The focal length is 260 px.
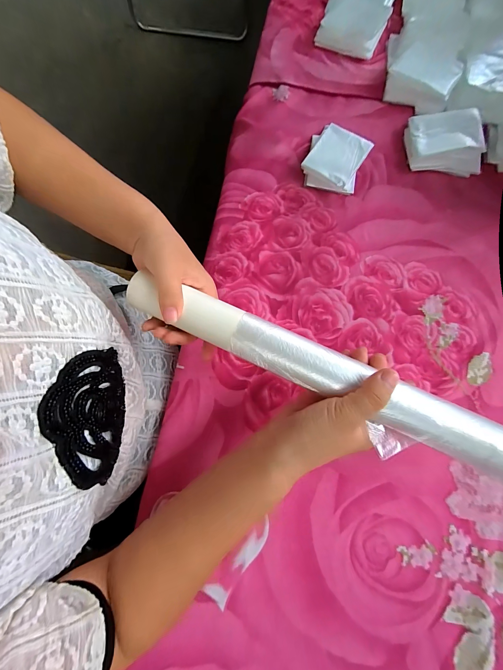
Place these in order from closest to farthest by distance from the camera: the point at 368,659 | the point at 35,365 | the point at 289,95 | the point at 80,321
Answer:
the point at 35,365 → the point at 80,321 → the point at 368,659 → the point at 289,95

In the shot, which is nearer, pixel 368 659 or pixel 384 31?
pixel 368 659

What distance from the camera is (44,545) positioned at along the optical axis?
161mm

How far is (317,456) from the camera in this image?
197 millimetres

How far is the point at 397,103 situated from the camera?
36.8 cm

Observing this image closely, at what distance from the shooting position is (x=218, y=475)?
0.736ft

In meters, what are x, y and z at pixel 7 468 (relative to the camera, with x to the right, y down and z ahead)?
(-0.129, 0.071, 0.138)

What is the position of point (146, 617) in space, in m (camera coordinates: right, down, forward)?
(-0.081, 0.218, 0.202)

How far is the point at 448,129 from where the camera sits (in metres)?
0.333

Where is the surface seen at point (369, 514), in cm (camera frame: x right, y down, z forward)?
(12.9, 19.7, 28.7)

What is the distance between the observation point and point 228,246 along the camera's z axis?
0.344m

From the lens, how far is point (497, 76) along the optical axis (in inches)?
13.33

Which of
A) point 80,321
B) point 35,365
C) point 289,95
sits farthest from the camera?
point 289,95

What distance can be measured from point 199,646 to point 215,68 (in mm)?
1813

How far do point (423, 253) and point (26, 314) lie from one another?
0.409m

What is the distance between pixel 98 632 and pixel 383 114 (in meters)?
0.620

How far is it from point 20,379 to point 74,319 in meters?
0.050

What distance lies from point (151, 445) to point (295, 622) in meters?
0.236

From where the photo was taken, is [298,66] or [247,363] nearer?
[247,363]

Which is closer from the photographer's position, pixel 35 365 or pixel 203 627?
pixel 35 365

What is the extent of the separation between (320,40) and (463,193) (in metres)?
0.304

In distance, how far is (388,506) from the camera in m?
0.288

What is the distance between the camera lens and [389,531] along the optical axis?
284 millimetres
